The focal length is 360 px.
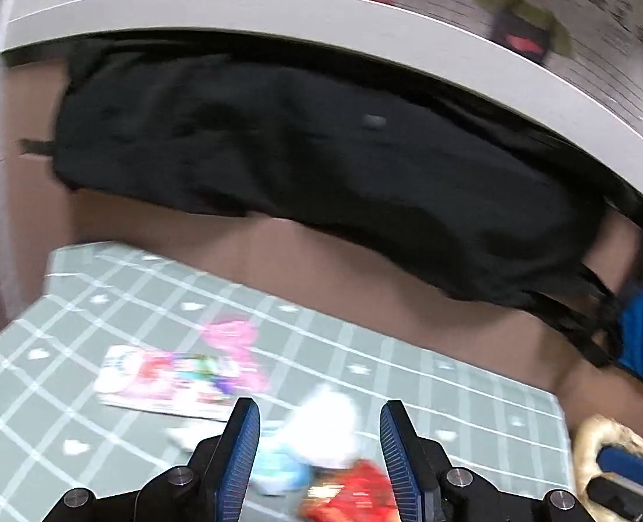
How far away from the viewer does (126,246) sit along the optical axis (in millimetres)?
427

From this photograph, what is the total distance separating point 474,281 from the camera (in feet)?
1.066

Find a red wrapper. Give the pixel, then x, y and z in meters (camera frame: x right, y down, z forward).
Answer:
(354, 506), at (0.024, 0.167, 0.203)

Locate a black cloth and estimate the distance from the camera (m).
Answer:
(317,166), 0.325 m

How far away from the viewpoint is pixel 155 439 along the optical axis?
0.220 m

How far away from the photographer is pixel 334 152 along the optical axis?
0.312 m

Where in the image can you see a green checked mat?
[25,480]

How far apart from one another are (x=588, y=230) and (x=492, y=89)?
0.571 feet

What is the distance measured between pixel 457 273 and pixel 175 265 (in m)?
0.321

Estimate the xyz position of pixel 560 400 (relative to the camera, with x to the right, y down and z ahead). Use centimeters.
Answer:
(33.6, 18.0, 38.9)

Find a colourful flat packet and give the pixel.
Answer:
(168,384)

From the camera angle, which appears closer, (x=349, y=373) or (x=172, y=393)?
(x=172, y=393)

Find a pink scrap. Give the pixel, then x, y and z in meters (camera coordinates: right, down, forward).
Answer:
(232, 337), at (-0.088, 0.075, 0.340)

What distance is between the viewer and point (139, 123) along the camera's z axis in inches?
13.01

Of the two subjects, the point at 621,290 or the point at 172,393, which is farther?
the point at 621,290

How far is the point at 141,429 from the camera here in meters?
0.224

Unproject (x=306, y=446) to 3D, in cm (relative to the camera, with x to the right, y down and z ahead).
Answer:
(-1.0, 12.6, 22.1)

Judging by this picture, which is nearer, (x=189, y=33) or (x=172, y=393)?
(x=172, y=393)

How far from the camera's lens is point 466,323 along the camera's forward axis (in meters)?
0.380

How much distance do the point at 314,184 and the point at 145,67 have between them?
0.233 metres

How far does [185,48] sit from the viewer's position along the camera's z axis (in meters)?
0.308

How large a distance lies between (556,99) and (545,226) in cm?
12.2
